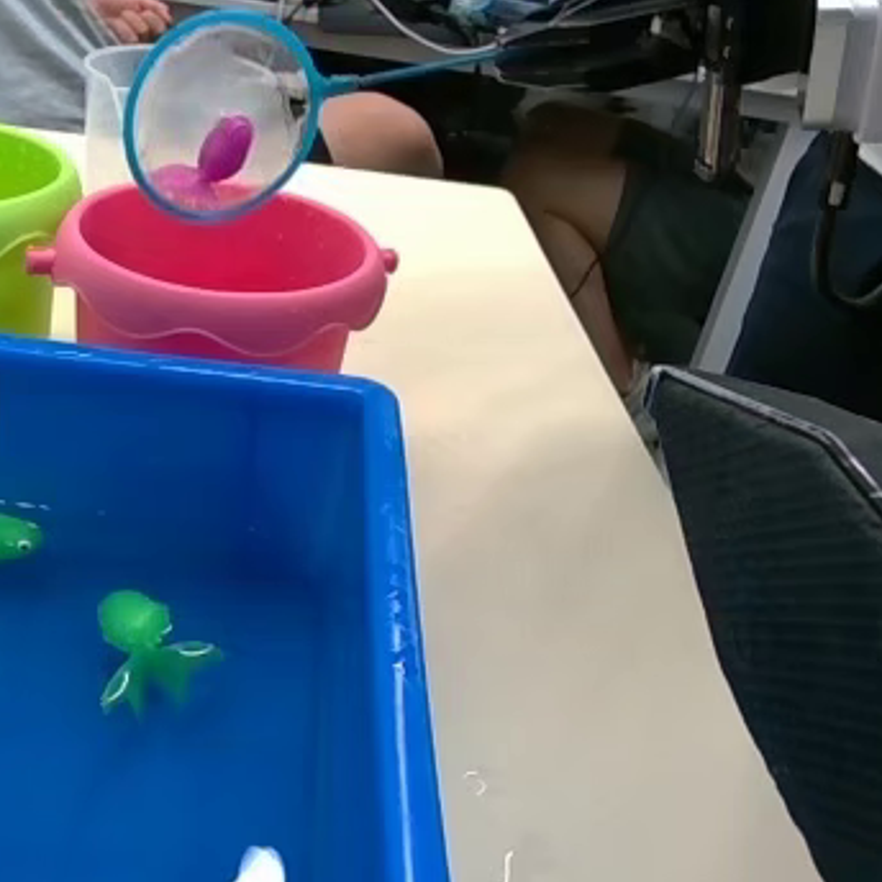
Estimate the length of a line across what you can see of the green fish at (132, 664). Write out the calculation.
Physical span ≈ 3.0 cm
Edge pixels: (100, 703), (171, 618)
Span in the image = √((171 - 100)² + (703 - 618)²) = 111 px
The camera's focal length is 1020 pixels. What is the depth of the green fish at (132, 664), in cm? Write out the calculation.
Distance from the camera = focal length × physical span / span in the image = 1020 × 3.0 / 111 = 27.6 cm
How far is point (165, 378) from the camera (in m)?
0.29
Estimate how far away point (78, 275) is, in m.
0.33
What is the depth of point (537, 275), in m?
0.56
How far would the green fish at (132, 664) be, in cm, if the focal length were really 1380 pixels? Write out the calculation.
Distance from the camera = focal length × physical span / span in the image = 1380 × 3.0 / 111 = 37.3 cm
